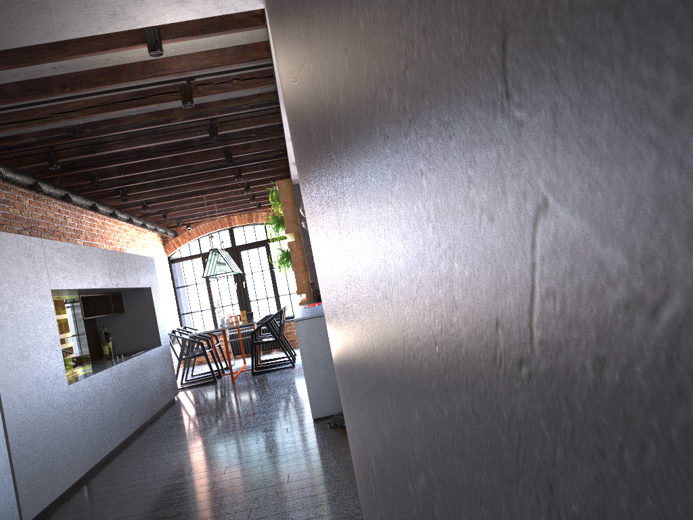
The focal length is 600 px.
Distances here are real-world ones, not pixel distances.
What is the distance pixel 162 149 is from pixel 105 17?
3391mm

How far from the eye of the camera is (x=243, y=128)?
5483mm

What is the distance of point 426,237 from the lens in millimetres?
230

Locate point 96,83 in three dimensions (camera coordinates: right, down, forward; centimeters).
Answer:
(-161, -116, 387)

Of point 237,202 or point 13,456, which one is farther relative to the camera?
point 237,202

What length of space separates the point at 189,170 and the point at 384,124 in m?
7.01

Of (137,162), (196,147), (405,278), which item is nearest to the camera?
(405,278)

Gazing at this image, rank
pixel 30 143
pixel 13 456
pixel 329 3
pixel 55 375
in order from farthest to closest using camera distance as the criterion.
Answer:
pixel 30 143 > pixel 55 375 > pixel 13 456 > pixel 329 3

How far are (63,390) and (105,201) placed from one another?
13.6 feet

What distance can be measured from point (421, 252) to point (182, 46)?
3.96 metres

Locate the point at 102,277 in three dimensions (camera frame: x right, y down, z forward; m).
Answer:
(-2.27, 0.13, 5.59)

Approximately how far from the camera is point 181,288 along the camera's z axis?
12066mm

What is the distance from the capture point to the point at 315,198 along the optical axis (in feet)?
4.04

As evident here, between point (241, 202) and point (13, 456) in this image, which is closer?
point (13, 456)

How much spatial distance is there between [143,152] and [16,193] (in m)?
1.24

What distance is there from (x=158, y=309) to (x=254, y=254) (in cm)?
4096

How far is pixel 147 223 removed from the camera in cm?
944

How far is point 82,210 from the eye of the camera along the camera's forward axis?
7.46 meters

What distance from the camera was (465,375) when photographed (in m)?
0.21

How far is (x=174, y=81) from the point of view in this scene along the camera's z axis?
432 cm

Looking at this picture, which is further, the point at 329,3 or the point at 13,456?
the point at 13,456

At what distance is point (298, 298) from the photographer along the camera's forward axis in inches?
1903

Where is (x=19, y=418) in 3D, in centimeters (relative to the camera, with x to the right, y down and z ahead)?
(-198, 94, 364)
